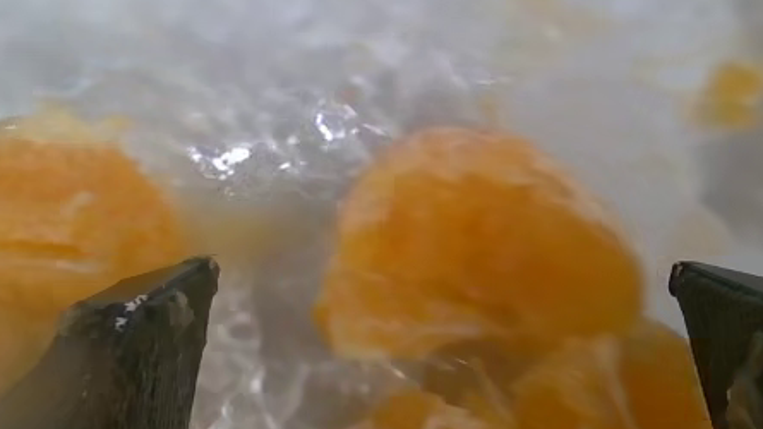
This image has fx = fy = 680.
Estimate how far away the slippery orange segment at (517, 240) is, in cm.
9.7
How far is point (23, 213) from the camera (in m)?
0.10
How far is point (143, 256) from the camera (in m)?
0.10
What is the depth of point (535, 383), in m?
0.09
